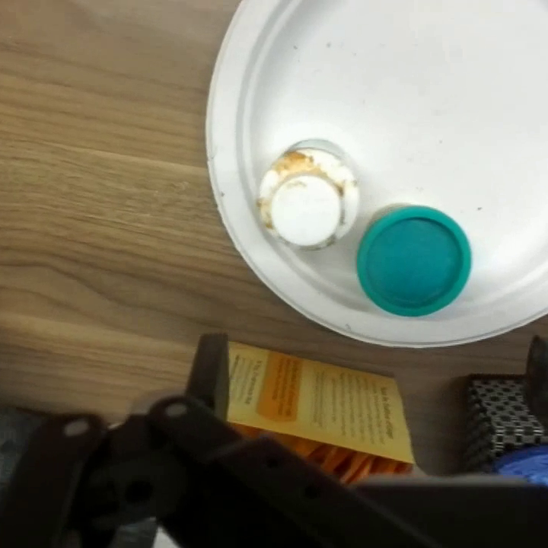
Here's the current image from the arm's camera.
Q1. If the centre marker had to be moved to sit on the round white tray at pixel (469, 91), should the marker go right or left?
A1. right

Q2. If the robot kept only the left half of the image, would the teal lid still be visible?
A2. no

